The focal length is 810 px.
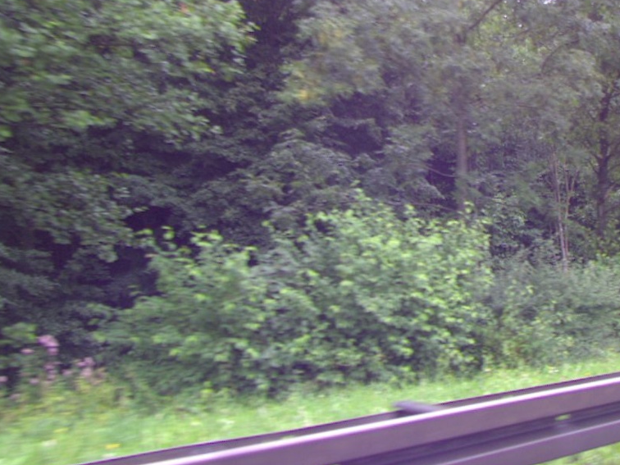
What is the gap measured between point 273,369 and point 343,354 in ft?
2.74

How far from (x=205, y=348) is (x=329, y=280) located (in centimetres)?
163

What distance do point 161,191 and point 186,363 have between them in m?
13.8

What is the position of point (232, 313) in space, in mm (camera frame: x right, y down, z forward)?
(-888, 909, 9558)

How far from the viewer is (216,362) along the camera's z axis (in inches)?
380

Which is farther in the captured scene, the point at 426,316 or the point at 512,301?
the point at 512,301

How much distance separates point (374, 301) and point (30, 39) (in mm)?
4576

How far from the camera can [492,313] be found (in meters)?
12.1

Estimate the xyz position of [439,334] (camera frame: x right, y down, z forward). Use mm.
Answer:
(1586, 1195, 9859)

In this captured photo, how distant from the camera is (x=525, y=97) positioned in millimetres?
11820

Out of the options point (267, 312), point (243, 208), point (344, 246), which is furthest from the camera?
point (243, 208)

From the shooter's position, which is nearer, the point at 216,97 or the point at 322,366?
the point at 322,366

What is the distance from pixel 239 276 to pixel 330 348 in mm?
1666

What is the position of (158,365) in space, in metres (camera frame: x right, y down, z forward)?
(-1.76, 1.51, 9.76)

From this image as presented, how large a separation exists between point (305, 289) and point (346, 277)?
1070 mm

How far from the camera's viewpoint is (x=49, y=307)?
74.2 feet

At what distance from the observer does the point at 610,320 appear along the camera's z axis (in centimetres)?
1176

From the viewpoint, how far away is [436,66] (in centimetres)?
1152

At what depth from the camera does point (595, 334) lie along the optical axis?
461 inches

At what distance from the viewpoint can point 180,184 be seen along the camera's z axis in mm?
24278

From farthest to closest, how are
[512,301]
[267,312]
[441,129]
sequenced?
[441,129]
[512,301]
[267,312]

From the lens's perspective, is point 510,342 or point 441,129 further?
point 441,129

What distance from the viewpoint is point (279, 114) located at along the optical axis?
22.8 meters
